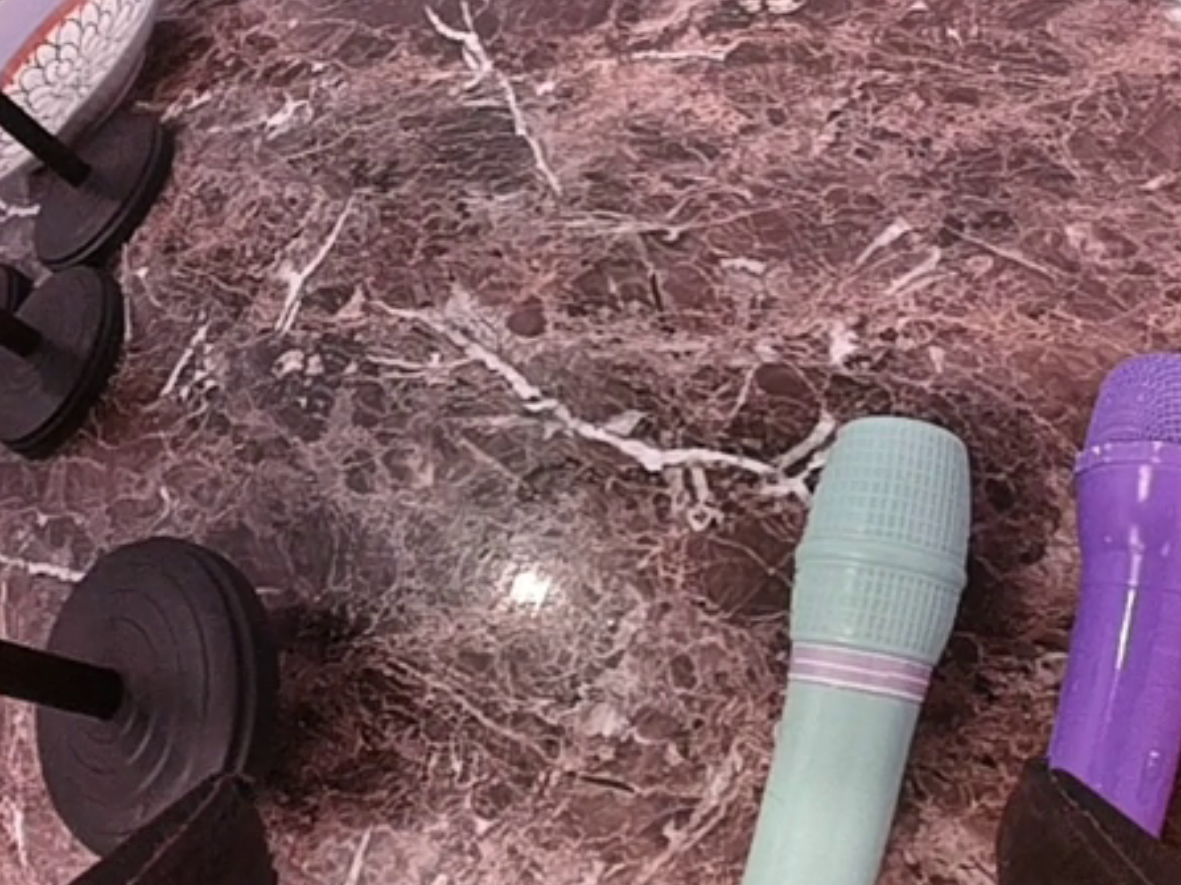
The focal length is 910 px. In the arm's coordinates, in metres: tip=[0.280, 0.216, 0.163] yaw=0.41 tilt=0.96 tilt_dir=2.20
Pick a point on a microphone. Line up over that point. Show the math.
Microphone: at (883, 545)
Where the gripper would land: (793, 821)
Error right in the picture ≈ 0.027 m
Error up in the picture ≈ 0.064 m
Picture right, in the arm's axes = (cos(yaw), sin(yaw)) = (cos(0.41), sin(0.41)) = (0.917, 0.399)
Picture up, in the arm's axes = (-sin(yaw), cos(yaw)) = (-0.399, 0.917)
Move = error right · picture right + error up · picture up = 0.027 · (0.917, 0.399) + 0.064 · (-0.399, 0.917) = (-0.001, 0.069) m
New position = tip + move = (0.280, 0.216) + (-0.001, 0.069) = (0.279, 0.285) m
Length of the move = √((-0.001)² + 0.069²) = 0.069 m
Lined up before the move (within 0.02 m)? 0.069 ≥ 0.02, so no
